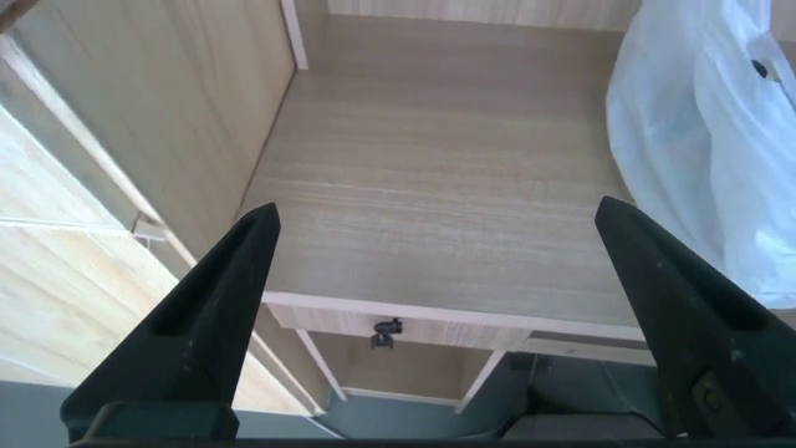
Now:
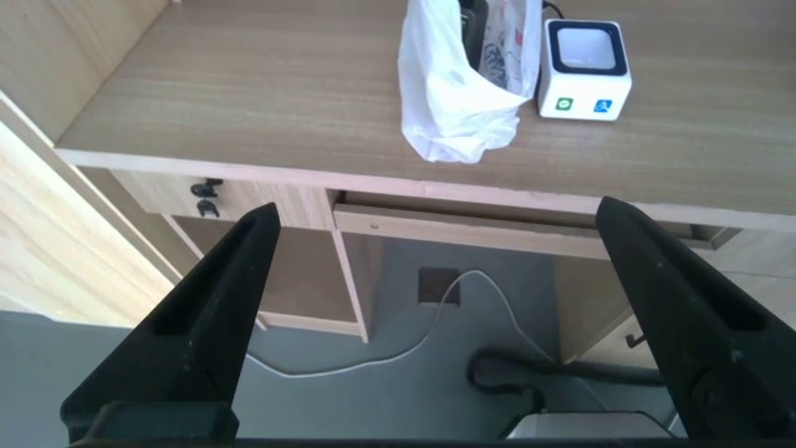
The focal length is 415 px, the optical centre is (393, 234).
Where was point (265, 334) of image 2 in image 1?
[345, 403]
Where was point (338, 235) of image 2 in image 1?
[501, 353]
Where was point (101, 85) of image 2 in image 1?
[245, 188]
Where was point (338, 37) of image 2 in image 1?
[512, 118]
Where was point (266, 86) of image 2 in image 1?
[450, 189]
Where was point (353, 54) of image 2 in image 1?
[539, 142]
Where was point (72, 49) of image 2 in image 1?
[226, 154]
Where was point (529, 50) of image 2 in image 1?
out of view
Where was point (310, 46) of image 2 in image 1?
[483, 130]
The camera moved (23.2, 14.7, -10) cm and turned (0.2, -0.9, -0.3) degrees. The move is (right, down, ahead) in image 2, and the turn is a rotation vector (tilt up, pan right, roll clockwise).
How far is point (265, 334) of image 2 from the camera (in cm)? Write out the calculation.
In image 1: (345, 403)
Lens distortion: small
Without the rotation = (345, 403) rotated by (-0.2, 0.9, 0.3) degrees = (351, 404)
Disparity in x = 351 - 265 = 86 px
Pixels from centre = 351 - 393 = -42 px
Depth = (focal length * move right - pixels from centre * move ahead) / disparity = (415 * 23.2 - (-42) * (-10)) / 86 = (9628 - 420) / 86 = 9208 / 86 = 107.1 cm
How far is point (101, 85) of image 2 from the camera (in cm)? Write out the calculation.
In image 1: (245, 188)
Lens distortion: small
Without the rotation = (245, 188) rotated by (-0.2, 0.9, 0.3) degrees = (253, 189)
Disparity in x = 253 - 101 = 152 px
Pixels from centre = 253 - 393 = -140 px
Depth = (focal length * move right - pixels from centre * move ahead) / disparity = (415 * 23.2 - (-140) * (-10)) / 152 = (9628 - 1400) / 152 = 8228 / 152 = 54.1 cm
